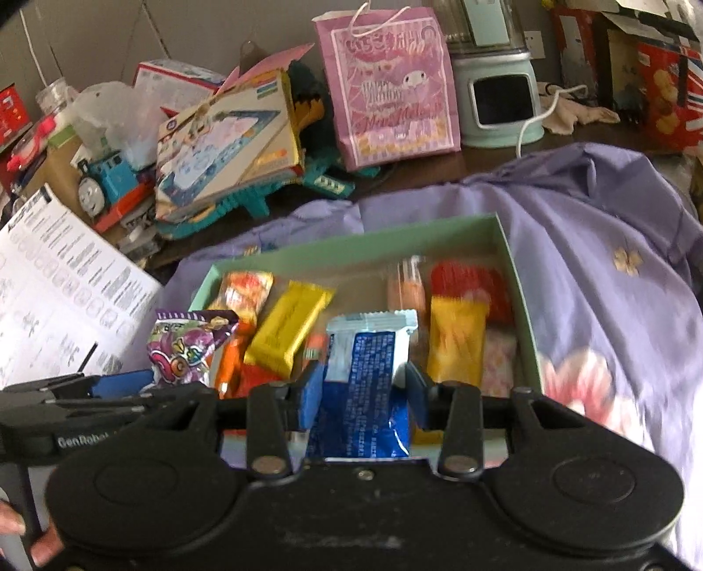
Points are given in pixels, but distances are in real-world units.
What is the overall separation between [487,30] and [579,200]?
0.990 feet

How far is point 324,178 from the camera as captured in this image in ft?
1.77

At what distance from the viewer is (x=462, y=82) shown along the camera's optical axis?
17.60 inches

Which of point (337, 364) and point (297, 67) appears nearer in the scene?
point (337, 364)

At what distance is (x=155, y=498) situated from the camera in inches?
1.54

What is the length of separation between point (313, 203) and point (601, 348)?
0.45 m

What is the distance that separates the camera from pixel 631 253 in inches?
11.37

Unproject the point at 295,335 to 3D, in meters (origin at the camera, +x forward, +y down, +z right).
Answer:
(0.337, 0.048, -0.072)

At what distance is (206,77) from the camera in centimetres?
64.1

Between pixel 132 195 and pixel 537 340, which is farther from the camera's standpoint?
pixel 132 195

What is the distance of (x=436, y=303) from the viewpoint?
0.28 meters

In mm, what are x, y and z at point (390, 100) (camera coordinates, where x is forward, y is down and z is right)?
(444, -293, 41)

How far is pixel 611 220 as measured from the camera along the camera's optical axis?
1.052 feet

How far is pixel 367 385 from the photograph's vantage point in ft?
0.45

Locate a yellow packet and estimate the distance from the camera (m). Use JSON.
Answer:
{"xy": [285, 334], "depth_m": 0.342}

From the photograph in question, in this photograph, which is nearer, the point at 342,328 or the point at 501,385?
the point at 342,328

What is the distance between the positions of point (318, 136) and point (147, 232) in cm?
48.1

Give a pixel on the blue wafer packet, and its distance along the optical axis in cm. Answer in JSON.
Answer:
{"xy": [364, 373], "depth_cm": 14.1}

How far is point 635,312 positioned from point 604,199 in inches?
7.72
